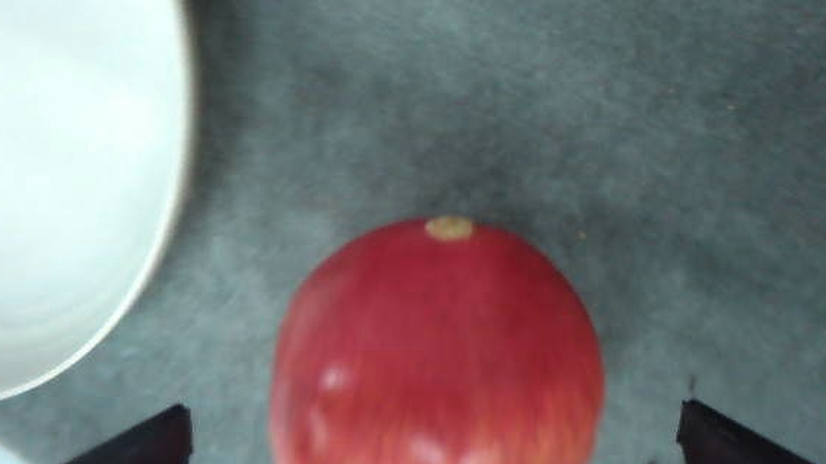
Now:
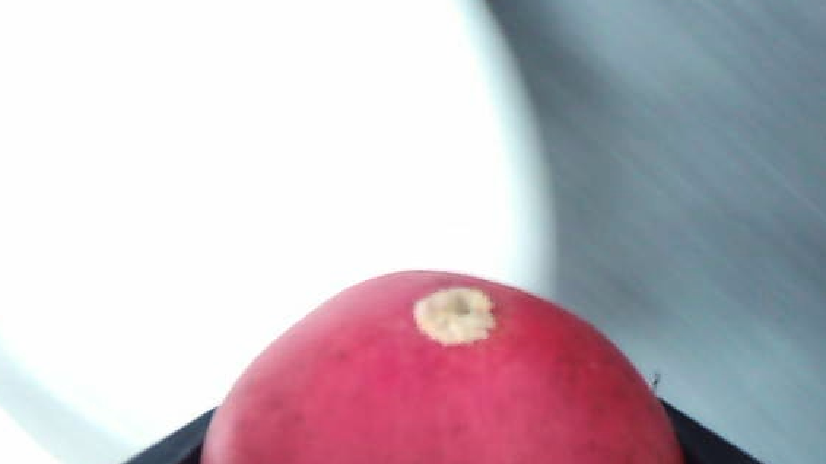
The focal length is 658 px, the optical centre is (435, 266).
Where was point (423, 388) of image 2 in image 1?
moved
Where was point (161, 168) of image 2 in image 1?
out of view
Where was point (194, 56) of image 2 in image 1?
out of view
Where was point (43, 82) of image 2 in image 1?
out of view
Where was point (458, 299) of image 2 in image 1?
moved
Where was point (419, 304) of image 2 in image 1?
moved
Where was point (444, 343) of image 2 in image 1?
moved
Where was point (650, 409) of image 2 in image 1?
on the gripper
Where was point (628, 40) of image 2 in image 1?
out of view
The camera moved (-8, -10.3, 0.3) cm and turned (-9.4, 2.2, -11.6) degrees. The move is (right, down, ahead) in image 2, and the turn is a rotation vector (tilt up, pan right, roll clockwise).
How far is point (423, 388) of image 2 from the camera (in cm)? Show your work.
Match in image 1: it moved, so can't triangulate
Depth ≈ 7.8 cm
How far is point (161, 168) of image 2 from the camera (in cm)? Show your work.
Match in image 1: out of view, so can't triangulate
Depth ≈ 20.0 cm
